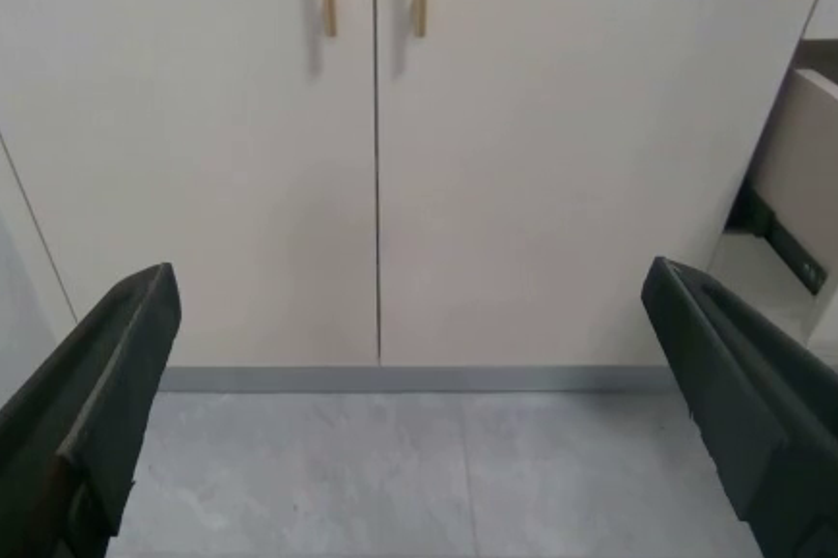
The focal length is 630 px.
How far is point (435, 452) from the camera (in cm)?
92.1
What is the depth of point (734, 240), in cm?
76.5
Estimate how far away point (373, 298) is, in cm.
81.9
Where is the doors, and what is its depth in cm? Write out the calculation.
Position in the image: (197, 168)
Edges: (14, 160), (373, 160)
Size in pixels = 373 - 14 = 359 px
True size ≈ 39.0 cm
Distance from the camera = focal length * true size / size in pixels = 630 * 39.0 / 359 = 68.4 cm
